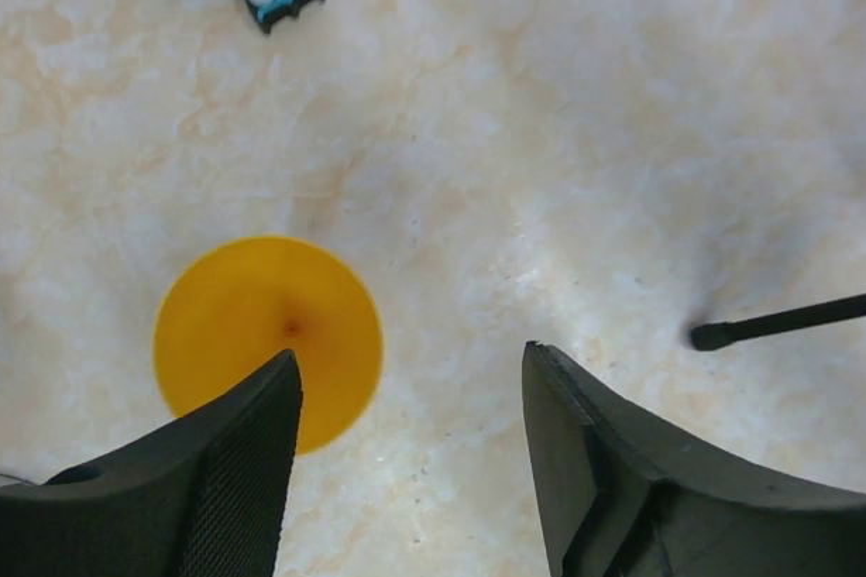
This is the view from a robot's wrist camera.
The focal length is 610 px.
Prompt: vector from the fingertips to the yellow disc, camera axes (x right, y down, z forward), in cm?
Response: (-6.0, -1.3, 9.5)

